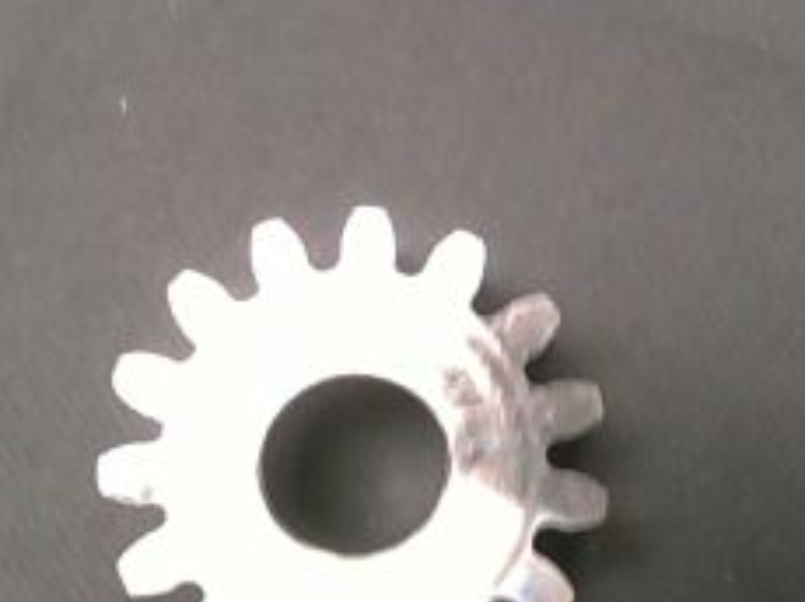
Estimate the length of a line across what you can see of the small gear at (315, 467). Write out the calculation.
True span: about 3.9 cm
Edge pixels: (99, 467), (558, 467)
Apparent span = 558 - 99 = 459 px
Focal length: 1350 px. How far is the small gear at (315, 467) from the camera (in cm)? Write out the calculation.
Distance = focal length * true span / apparent span = 1350 * 3.9 / 459 = 11.5 cm
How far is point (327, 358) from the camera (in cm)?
11.5
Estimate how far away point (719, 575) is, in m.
0.14
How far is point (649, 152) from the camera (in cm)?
14.0
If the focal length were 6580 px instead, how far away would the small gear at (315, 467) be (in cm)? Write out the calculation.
Distance = focal length * true span / apparent span = 6580 * 3.9 / 459 = 55.9 cm
